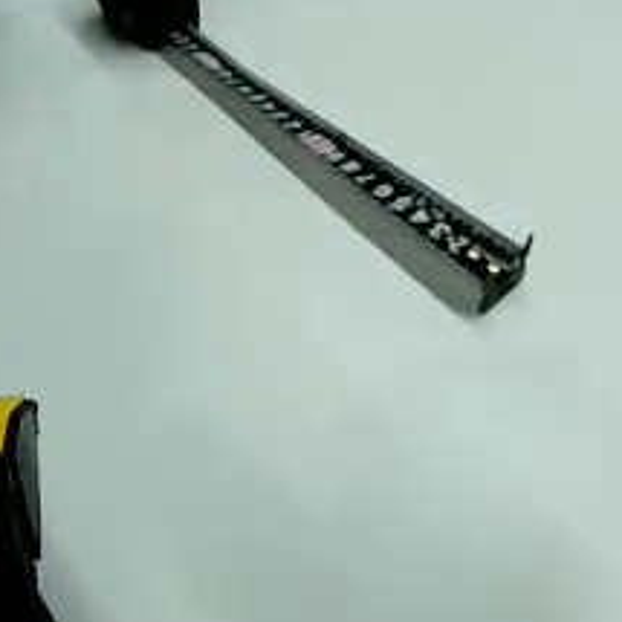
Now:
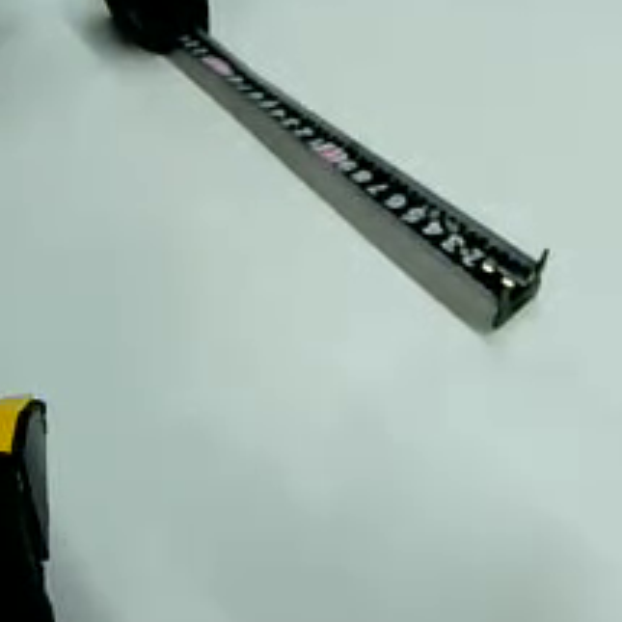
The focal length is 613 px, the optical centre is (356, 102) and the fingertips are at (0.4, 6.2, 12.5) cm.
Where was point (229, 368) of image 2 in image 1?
[217, 357]
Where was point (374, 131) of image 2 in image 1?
[363, 124]
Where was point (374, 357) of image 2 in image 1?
[367, 352]
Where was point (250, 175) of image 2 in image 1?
[242, 169]
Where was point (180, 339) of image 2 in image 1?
[168, 327]
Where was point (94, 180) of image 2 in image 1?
[81, 168]
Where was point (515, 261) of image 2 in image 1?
[500, 247]
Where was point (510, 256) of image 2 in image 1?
[495, 242]
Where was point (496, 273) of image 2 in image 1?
[481, 259]
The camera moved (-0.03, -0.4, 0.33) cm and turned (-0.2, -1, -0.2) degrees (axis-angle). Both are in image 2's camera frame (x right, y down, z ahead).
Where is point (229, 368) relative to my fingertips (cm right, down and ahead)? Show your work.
In image 1: (217, 357)
Lens distortion: too large to triangulate
Depth ≈ 18.7 cm
Right of the camera ≈ -4.2 cm
Down from the camera ≈ 8.8 cm
From the fingertips = (right, down, depth) - fingertips = (-4.2, 8.8, 18.7) - (0.4, 6.2, 12.5) = (-4.6, 2.6, 6.2) cm
Would closing now pinch that exact spot? no
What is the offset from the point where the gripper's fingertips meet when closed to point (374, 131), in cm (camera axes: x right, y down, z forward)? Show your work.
In image 1: (363, 124)
Lens distortion: small
Corrected for the turn = (363, 124) rotated by (0.2, 1, 0.2) degrees = (374, 122)
Shift in y = 122 - 131 = -9 px, too small to triangulate
Depth ≈ 27.5 cm
Right of the camera = (x - centre x) · depth / focal length = (374 - 356) · 27.5 / 613 = 0.8 cm
Down from the camera = (y - centre y) · depth / focal length = (131 - 102) · 27.5 / 613 = 1.3 cm
From the fingertips = (right, down, depth) - fingertips = (0.8, 1.3, 27.5) - (0.4, 6.2, 12.5) = (0.4, -4.9, 15.0) cm
Would closing now pinch that exact spot? no
